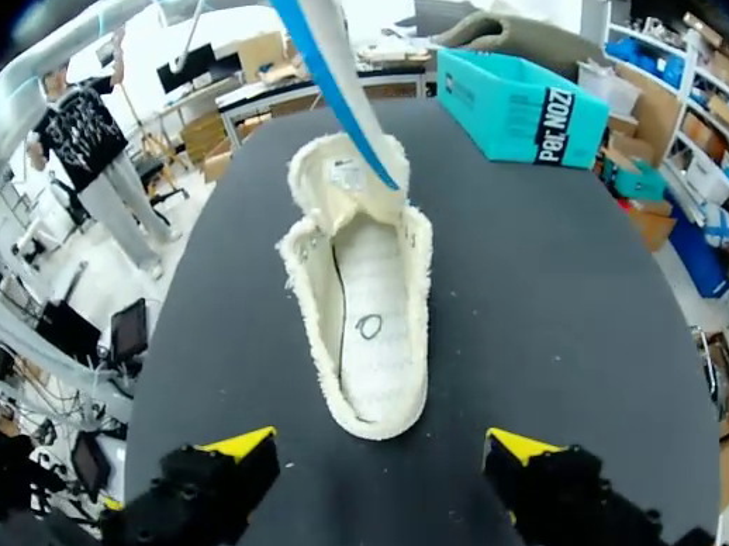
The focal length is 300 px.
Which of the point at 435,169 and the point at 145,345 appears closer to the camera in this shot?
the point at 435,169

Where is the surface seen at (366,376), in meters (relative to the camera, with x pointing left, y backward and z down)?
(-0.001, -0.218, 0.080)

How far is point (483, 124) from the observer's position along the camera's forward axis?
1.365ft

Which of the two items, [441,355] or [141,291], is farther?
[141,291]

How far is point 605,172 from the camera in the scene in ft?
4.008

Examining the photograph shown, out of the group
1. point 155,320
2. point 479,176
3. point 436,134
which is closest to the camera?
point 479,176

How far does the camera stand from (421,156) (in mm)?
449

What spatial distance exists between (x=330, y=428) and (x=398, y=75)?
56.83 inches

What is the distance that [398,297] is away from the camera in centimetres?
26.3

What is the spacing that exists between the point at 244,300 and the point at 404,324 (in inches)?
6.96

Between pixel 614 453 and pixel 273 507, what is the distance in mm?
294

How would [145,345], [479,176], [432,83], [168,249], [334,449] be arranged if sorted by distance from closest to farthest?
[334,449], [479,176], [145,345], [432,83], [168,249]

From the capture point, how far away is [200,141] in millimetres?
2450

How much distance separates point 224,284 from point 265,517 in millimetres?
255

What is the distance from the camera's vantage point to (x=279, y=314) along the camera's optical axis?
0.935 feet

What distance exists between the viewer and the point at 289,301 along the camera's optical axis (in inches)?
11.57

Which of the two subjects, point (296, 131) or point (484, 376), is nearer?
point (484, 376)

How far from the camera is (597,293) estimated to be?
0.823 ft

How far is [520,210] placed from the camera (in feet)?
1.130

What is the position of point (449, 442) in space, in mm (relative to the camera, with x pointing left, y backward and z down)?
(-64, -188, 125)

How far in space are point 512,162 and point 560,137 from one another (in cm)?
10.2

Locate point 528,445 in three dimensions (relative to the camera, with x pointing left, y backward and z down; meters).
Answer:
(-0.050, -0.068, 0.051)

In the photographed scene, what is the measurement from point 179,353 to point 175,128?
3.677 meters
